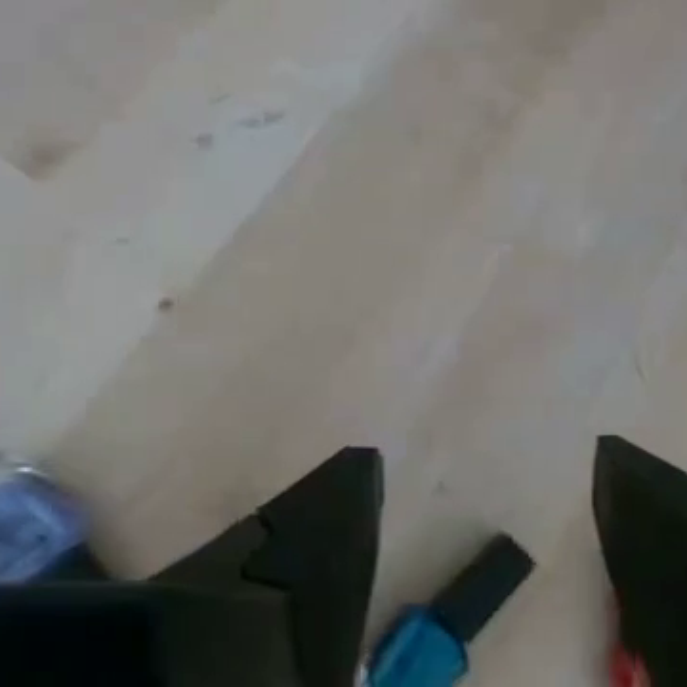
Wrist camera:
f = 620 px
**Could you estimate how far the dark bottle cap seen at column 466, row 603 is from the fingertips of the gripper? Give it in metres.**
about 0.092 m

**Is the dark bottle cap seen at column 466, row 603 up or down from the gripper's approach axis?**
down

